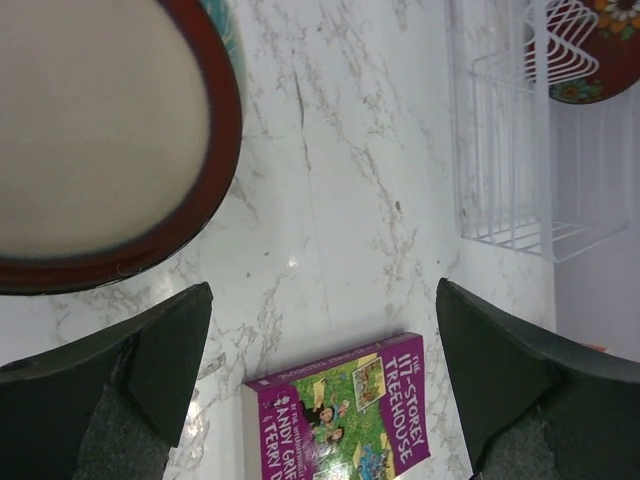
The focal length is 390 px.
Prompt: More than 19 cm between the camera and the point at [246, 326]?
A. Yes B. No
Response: A.

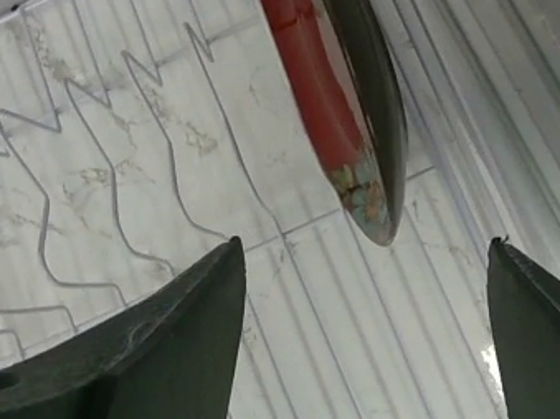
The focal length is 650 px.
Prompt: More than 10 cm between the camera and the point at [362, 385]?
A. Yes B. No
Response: A.

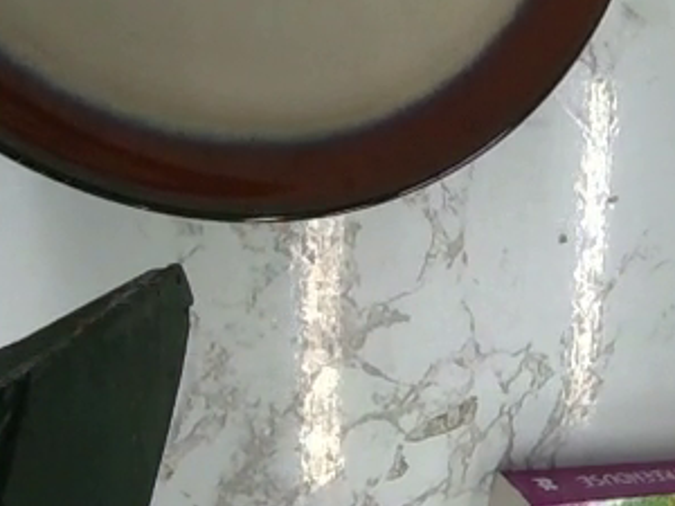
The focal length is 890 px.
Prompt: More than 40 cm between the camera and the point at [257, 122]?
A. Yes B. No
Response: B.

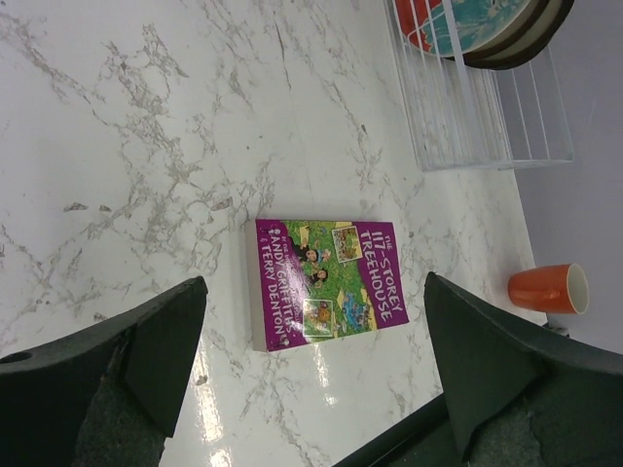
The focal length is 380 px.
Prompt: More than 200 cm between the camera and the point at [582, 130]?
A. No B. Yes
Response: A.

